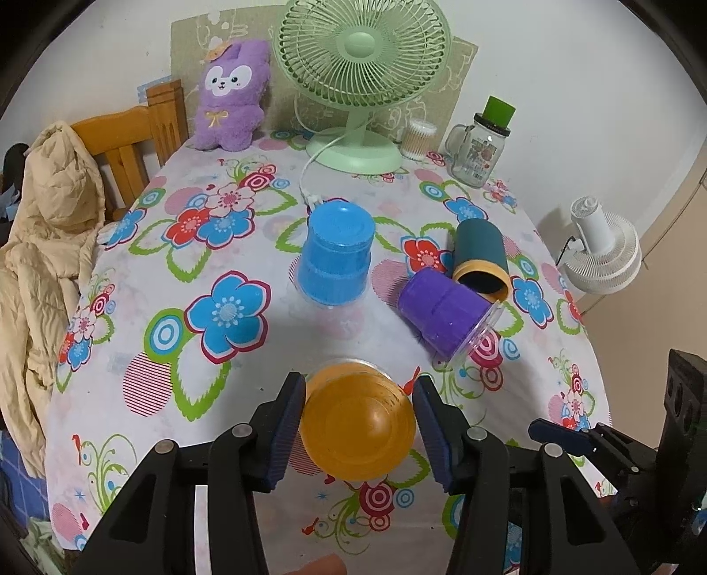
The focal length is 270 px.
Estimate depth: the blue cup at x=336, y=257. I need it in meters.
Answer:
0.206 metres.
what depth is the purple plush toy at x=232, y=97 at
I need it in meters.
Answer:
0.315 metres.
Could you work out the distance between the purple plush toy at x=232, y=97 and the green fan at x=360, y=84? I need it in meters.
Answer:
0.232 metres.
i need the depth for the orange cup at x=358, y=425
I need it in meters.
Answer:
0.111 metres.
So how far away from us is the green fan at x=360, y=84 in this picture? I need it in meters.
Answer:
0.253 metres.
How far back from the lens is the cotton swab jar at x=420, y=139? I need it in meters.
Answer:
0.436 metres.
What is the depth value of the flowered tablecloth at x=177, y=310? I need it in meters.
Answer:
0.225 metres.
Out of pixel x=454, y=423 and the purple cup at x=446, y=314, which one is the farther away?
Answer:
The purple cup at x=446, y=314.
